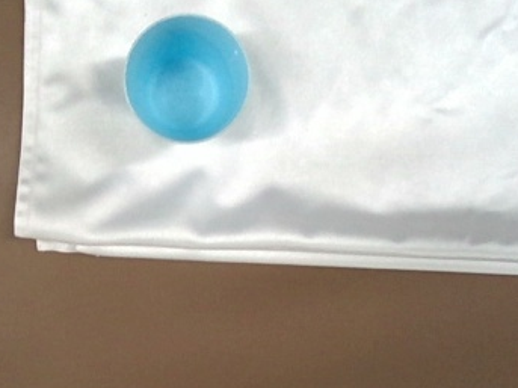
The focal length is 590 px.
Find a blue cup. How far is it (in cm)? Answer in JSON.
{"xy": [185, 64], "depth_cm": 42.6}
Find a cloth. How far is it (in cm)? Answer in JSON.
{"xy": [450, 112], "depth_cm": 43.8}
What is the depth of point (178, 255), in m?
0.448
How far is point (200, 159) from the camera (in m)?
0.439
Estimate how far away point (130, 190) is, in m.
0.440
